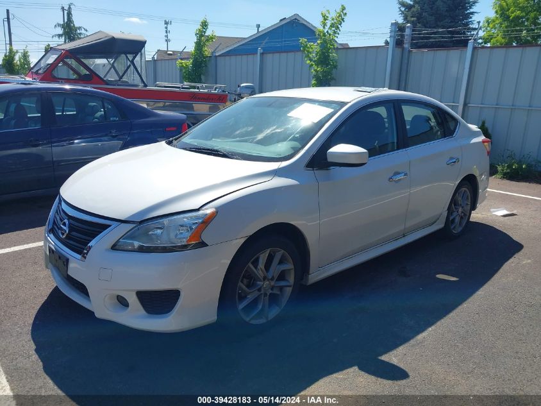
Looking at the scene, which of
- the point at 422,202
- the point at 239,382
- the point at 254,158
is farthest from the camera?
the point at 422,202

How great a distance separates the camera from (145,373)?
2954mm

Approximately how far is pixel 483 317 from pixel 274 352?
1770 millimetres

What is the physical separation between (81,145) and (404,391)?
5056 millimetres

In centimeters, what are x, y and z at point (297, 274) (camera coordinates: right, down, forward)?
(20, 53, 355)

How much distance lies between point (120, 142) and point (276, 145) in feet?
11.7

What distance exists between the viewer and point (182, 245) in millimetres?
2862

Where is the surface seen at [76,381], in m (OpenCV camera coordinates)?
(-1.15, 1.06, 2.84)

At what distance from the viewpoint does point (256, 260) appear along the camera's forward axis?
3.26 metres

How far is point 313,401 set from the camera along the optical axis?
276cm

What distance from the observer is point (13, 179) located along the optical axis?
5737mm

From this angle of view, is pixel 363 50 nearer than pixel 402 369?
No

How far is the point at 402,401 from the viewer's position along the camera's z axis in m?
2.80

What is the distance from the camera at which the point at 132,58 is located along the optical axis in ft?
40.2

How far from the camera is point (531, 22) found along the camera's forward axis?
35.4 metres

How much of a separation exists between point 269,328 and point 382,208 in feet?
4.72

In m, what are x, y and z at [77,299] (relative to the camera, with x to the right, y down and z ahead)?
(-1.25, 0.62, 3.11)

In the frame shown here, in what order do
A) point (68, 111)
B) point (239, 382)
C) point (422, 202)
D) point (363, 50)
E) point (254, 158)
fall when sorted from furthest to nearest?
point (363, 50), point (68, 111), point (422, 202), point (254, 158), point (239, 382)

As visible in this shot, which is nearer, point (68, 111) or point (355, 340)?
point (355, 340)

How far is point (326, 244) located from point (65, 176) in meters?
3.96

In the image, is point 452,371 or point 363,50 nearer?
point 452,371

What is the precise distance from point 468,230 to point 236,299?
3912mm

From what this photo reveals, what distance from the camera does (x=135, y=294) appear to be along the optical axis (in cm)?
287
